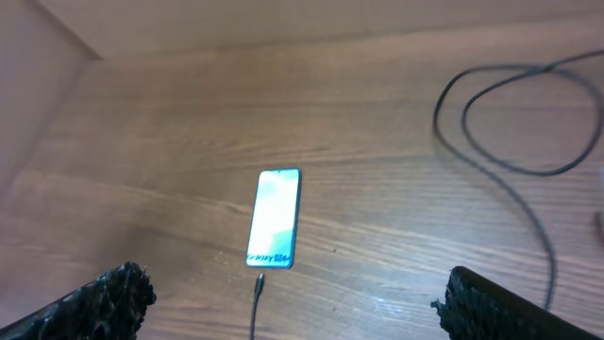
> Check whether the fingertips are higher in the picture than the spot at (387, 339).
yes
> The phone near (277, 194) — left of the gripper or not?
yes
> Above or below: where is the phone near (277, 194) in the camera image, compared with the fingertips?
above
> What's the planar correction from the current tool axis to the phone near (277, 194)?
left: 38 mm, then down: 174 mm
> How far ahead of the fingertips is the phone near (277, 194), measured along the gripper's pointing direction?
about 366 mm
